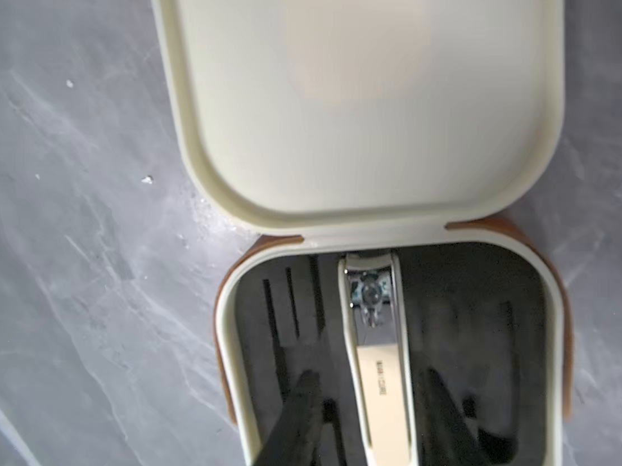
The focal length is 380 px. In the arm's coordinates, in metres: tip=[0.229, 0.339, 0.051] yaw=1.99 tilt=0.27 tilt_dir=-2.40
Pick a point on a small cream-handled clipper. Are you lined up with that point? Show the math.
Small cream-handled clipper: pixel (372, 300)
Where the gripper would land: (358, 332)
Error right in the image: about 0.005 m
Error up in the image: about 0.011 m
Image right, in the arm's axes = (cos(yaw), sin(yaw)) = (cos(1.99), sin(1.99)) = (-0.407, 0.913)
Image up, in the arm's axes = (-sin(yaw), cos(yaw)) = (-0.913, -0.407)
Move = error right * image right + error up * image up = 0.005 * (-0.407, 0.913) + 0.011 * (-0.913, -0.407) = (-0.012, 0.000) m
Goal = tip + move = (0.229, 0.339) + (-0.012, 0.000) = (0.217, 0.339) m
Distance to move = sqrt((-0.012)^2 + 0.000^2) = 0.012 m
Lined up (within 0.02 m)? 0.012 < 0.02, so yes
